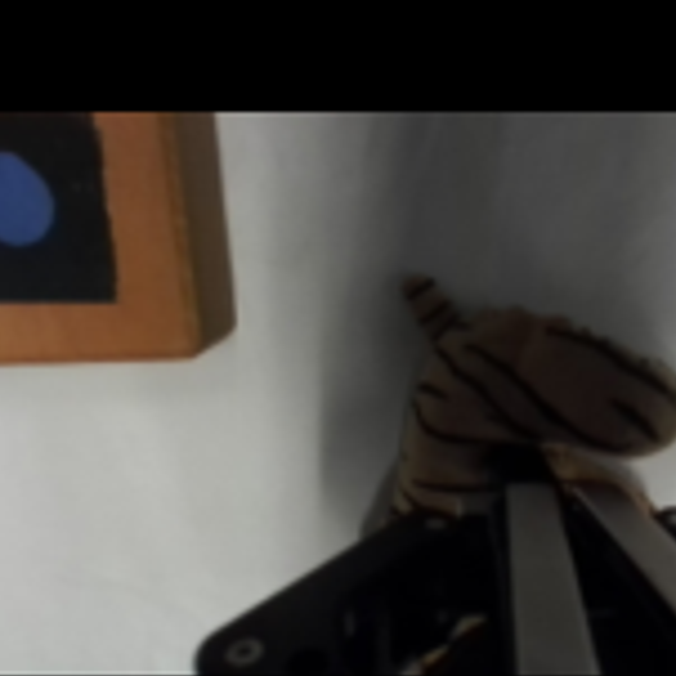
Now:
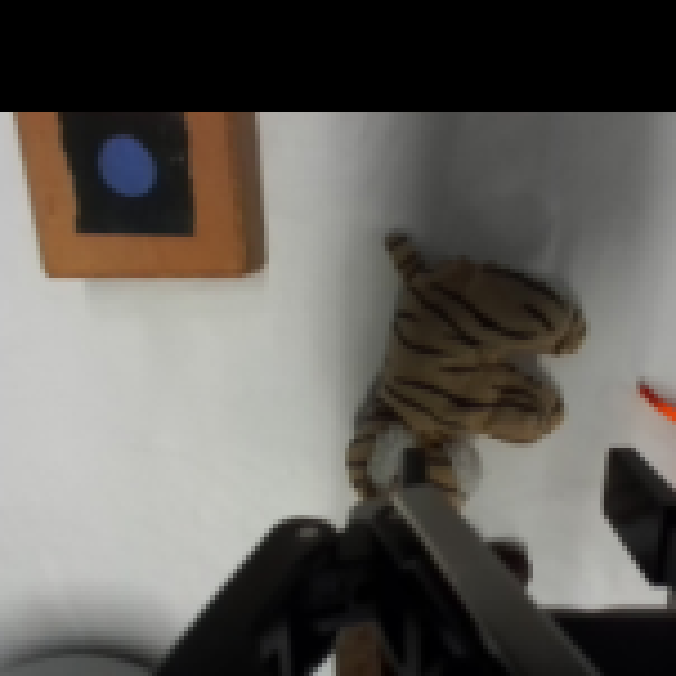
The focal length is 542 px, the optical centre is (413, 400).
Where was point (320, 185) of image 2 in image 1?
[308, 219]
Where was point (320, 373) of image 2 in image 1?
[314, 476]
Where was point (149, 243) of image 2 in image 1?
[50, 315]
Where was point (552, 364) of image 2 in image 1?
[637, 457]
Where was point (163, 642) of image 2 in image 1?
out of view
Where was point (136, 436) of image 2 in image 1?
[62, 565]
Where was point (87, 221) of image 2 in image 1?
out of view
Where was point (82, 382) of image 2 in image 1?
out of view
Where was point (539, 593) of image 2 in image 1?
out of view
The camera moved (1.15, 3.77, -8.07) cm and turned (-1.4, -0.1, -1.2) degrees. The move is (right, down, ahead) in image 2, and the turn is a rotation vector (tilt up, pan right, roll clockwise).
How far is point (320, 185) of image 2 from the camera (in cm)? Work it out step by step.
In image 1: (308, 219)
Lens distortion: small
With the camera's turn undone = (308, 219) rotated by (1.4, 0.1, 1.2) degrees = (312, 202)
Parallax in y = 202 - 185 = 17 px
Pixels from centre = 202 - 400 = -198 px
Depth = (focal length * move down - pixels from centre * move ahead) / parallax = (542 * 3.77 - (-198) * (-8.07)) / 17 = (2043.34 - 1597.86) / 17 = 445.48 / 17 = 26.2 cm
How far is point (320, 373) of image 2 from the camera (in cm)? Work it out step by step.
In image 1: (314, 476)
Lens distortion: small
With the camera's turn undone = (314, 476) rotated by (1.4, 0.1, 1.2) degrees = (314, 460)
Parallax in y = 460 - 373 = 87 px
Pixels from centre = 460 - 400 = 60 px
Depth = (focal length * move down - pixels from centre * move ahead) / parallax = (542 * 3.77 - 60 * (-8.07)) / 87 = (2043.34 - (-484.2)) / 87 = 2527.54 / 87 = 29.1 cm
